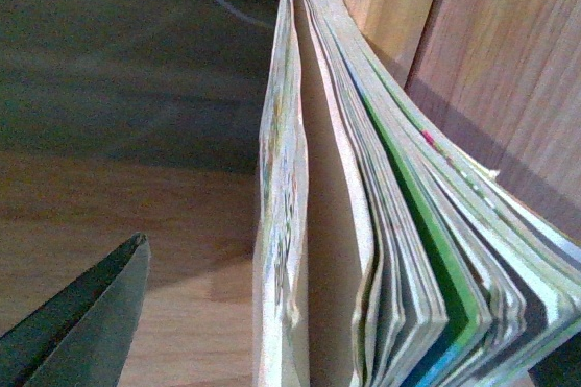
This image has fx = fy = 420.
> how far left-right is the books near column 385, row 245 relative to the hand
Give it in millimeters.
Best guess: 11mm right.
